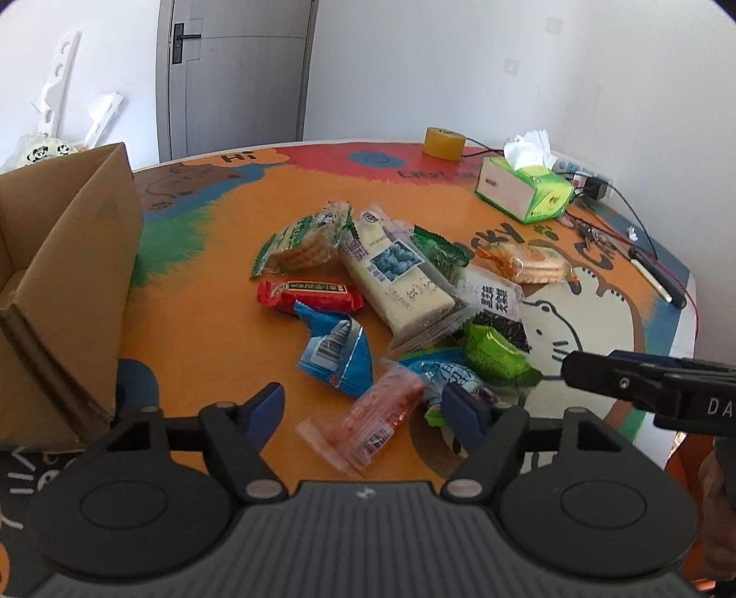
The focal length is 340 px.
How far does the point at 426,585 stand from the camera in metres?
0.036

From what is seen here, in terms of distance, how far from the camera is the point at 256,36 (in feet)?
4.368

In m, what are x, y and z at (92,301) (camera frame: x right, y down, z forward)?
(-0.131, -0.002, 0.126)

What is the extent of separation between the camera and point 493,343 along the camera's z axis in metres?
0.183

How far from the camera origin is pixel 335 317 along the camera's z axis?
0.189 m

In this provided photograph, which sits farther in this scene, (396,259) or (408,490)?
(396,259)

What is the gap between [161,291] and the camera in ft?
0.726

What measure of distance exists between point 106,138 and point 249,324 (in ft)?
5.903

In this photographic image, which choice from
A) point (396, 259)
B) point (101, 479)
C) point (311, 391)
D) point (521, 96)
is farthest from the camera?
point (521, 96)

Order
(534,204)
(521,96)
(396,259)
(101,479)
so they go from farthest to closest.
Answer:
(521,96)
(534,204)
(396,259)
(101,479)

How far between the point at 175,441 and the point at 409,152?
0.617 m

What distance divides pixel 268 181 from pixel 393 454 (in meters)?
0.358

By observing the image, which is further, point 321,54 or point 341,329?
point 321,54

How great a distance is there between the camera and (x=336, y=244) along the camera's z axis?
23.9cm

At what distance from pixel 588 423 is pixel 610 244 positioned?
504 mm

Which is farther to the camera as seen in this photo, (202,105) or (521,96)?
(202,105)

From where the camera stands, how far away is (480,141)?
37.02 inches

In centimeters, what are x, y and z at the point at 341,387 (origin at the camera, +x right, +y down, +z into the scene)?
(-1.2, 4.1, 17.1)

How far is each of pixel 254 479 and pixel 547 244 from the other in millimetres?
418

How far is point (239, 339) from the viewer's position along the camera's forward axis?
0.657 feet

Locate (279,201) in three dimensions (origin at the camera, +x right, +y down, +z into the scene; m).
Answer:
(-0.093, -0.115, 0.353)

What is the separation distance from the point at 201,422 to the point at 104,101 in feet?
6.011

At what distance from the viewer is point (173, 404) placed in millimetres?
158
